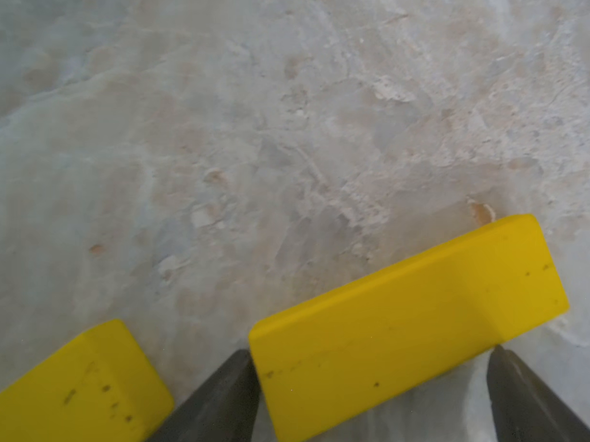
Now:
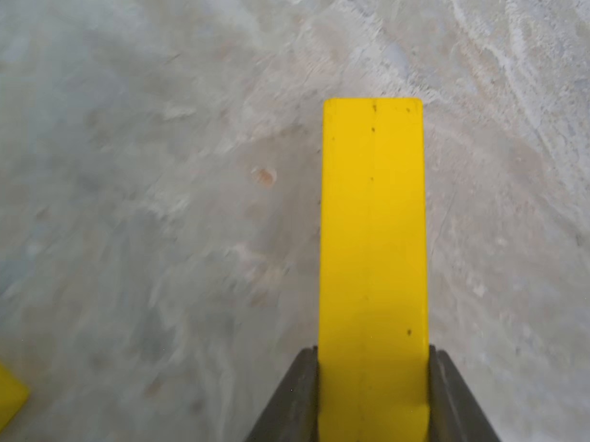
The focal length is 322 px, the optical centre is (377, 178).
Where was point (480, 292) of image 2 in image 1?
out of view
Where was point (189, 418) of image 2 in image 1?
out of view
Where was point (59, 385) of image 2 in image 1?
hidden
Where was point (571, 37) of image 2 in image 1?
out of view
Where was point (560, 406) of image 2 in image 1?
out of view
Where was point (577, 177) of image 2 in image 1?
out of view
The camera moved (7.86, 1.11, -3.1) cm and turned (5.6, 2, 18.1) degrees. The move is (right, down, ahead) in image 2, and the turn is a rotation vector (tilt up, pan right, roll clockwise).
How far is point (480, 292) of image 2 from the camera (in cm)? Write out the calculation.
Same point in image 1: out of view, so can't triangulate
Depth ≈ 13.0 cm
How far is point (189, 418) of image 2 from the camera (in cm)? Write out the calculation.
Same point in image 1: out of view, so can't triangulate
Depth ≈ 10.9 cm
